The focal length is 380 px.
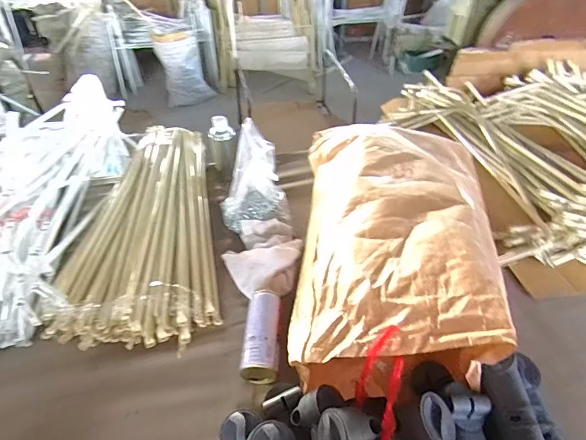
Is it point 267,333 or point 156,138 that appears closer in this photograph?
point 267,333

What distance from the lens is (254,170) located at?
2.981 feet

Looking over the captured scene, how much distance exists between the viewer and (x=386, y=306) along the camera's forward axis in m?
0.545

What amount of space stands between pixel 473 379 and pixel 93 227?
0.840m

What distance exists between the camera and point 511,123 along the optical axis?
1323mm

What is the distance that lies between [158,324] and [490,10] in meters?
1.532

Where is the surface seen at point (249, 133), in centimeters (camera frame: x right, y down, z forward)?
(-9.8, -19.5, 86.4)

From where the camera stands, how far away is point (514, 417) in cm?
52.9

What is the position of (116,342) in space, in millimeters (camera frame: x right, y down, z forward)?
(-336, 233, 728)

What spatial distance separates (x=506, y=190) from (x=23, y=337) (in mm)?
1106

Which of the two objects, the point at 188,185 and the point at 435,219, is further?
the point at 188,185

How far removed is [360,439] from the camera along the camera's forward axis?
1.561ft

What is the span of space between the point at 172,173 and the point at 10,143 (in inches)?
21.44

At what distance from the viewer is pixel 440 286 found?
20.98 inches

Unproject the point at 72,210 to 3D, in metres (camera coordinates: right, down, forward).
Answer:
(-0.579, -0.025, 1.009)

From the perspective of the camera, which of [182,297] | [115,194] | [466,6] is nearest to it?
[182,297]

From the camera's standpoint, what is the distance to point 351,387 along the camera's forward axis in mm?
638

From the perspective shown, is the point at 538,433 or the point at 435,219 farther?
the point at 435,219

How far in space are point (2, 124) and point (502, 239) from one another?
90.43 inches

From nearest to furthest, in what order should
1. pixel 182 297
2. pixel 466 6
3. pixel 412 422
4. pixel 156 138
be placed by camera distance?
1. pixel 412 422
2. pixel 182 297
3. pixel 156 138
4. pixel 466 6

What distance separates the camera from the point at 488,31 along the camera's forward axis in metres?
1.381

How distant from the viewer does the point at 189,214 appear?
0.940 meters

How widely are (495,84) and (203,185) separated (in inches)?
43.48
